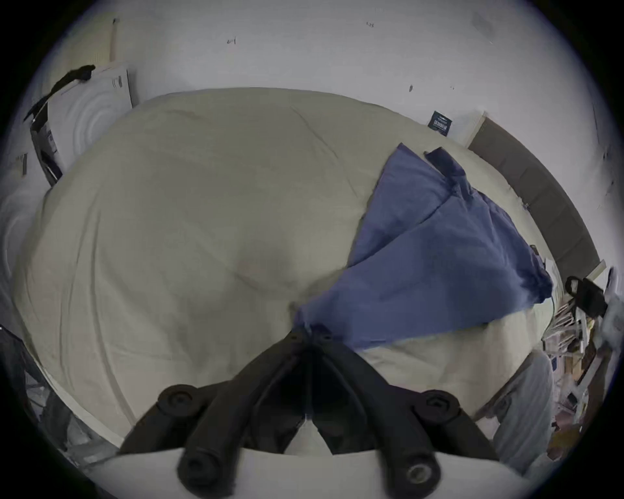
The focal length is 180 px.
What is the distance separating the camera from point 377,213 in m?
0.20

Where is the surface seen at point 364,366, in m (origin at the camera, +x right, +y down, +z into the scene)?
(0.023, 0.051, 0.068)

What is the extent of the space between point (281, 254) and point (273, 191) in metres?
0.08

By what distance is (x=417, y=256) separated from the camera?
17.5 cm

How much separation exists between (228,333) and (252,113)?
0.44m

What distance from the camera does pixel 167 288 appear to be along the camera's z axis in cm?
12.0

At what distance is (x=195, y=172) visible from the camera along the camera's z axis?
0.20m

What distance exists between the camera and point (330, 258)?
16.4 centimetres

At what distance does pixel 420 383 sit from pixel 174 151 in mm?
431

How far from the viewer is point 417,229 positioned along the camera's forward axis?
0.20 m

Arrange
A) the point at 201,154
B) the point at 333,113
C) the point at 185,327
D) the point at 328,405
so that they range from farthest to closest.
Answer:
the point at 333,113, the point at 201,154, the point at 185,327, the point at 328,405

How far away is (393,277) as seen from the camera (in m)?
0.15

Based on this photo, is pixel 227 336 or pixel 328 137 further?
pixel 328 137

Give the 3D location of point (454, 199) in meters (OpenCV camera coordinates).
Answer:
(0.263, -0.094, 0.267)

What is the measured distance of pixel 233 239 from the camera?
0.511 ft

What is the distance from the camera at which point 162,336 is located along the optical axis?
10.0 cm

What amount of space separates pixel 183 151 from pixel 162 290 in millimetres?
230

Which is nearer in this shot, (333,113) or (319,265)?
(319,265)

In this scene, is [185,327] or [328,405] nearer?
[328,405]

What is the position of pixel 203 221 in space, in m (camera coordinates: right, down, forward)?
(-0.107, -0.029, 0.160)

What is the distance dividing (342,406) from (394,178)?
29.0 cm

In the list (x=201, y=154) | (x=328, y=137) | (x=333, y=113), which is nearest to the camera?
(x=201, y=154)

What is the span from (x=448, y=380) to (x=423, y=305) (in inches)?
3.25
